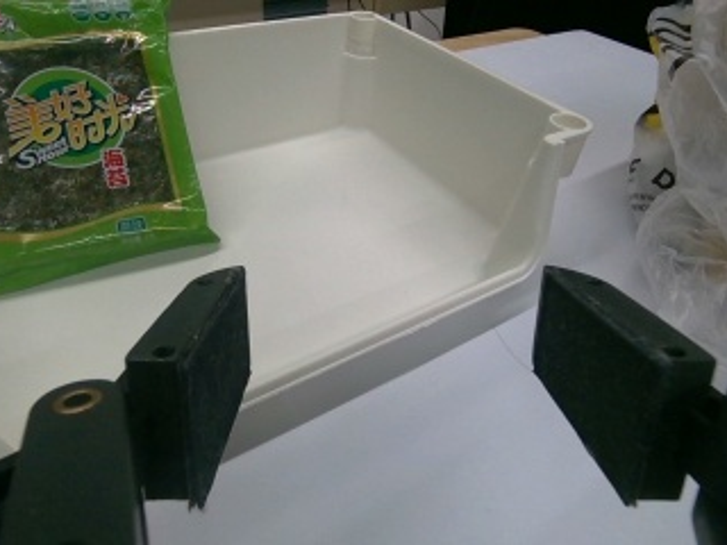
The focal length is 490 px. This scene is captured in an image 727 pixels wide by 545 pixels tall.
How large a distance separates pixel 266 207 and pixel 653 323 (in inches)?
9.40

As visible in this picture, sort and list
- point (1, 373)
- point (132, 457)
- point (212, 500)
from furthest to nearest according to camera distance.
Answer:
point (1, 373) → point (212, 500) → point (132, 457)

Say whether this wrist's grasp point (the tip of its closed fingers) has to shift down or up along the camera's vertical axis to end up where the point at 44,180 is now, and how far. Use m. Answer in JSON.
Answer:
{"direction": "up", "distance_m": 0.050}

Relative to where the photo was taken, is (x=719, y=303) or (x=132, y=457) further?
(x=719, y=303)

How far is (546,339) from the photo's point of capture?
10.2cm

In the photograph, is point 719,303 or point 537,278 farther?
point 537,278

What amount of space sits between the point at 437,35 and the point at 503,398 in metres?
1.874

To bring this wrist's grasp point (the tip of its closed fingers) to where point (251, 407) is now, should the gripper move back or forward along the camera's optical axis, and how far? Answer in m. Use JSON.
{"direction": "forward", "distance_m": 0.069}

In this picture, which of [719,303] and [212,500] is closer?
[212,500]

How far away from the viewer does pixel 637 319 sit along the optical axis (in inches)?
3.22

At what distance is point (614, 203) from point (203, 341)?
1.038 ft

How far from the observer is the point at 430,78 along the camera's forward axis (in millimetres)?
298

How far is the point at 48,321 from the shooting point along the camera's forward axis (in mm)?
216

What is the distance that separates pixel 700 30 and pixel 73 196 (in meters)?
0.304

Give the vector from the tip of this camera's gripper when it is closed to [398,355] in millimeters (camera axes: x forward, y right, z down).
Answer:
(94, 10, 27)

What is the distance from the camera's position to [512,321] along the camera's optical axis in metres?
0.241

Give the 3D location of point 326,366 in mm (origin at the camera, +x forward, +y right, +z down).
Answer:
(186, -14, 36)

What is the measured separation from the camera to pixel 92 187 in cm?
23.0

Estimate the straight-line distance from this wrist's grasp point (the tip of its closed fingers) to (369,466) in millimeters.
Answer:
93

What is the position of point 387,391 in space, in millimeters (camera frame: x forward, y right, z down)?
(206, 10, 50)

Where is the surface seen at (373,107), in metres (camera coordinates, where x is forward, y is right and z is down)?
(0.351, 0.007, -0.117)

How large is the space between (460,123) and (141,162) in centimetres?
17.5

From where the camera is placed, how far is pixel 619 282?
0.268m

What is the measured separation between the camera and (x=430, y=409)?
0.660 ft

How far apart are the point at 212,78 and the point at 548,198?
8.19 inches

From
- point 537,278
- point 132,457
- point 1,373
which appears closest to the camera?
point 132,457

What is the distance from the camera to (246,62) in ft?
0.991
